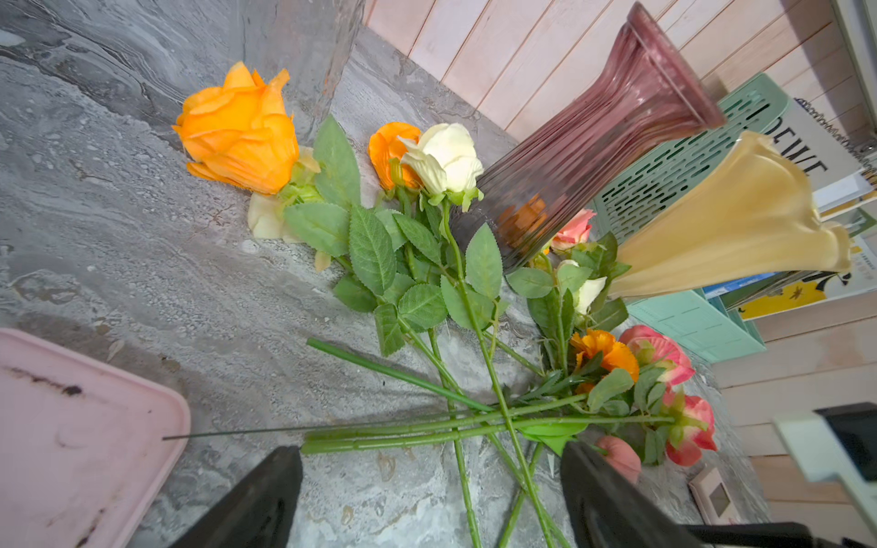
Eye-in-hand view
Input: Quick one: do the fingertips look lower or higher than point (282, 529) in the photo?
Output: The fingertips are higher in the photo.
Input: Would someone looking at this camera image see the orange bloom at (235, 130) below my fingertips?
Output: No.
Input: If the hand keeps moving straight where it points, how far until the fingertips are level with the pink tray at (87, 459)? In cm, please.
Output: 1.3 cm along the approach axis.
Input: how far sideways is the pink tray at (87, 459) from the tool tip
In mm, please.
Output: 132 mm to the left, approximately.
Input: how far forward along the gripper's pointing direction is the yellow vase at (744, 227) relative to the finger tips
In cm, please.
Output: Roughly 20.5 cm.
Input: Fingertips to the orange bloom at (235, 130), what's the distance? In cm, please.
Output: The orange bloom at (235, 130) is 16.6 cm away.
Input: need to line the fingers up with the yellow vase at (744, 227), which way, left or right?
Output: Right.
